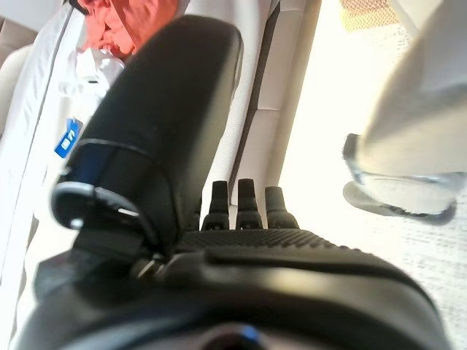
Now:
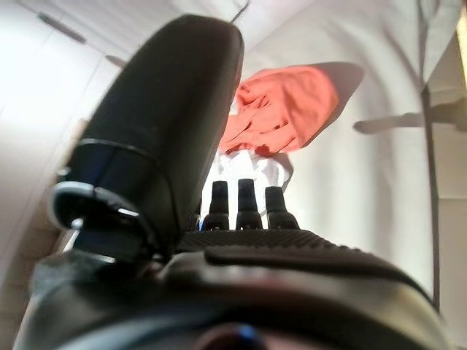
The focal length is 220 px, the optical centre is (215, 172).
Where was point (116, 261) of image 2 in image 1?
on the gripper
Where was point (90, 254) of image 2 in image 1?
on the gripper
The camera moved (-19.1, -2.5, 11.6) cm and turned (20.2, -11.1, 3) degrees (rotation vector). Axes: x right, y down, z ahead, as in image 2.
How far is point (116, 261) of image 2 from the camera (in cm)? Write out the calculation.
Match in image 1: it moves with the camera, so can't triangulate
Estimated depth ≈ 5.2 cm
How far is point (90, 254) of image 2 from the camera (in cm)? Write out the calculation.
Match in image 1: it moves with the camera, so can't triangulate
Estimated depth ≈ 5.2 cm
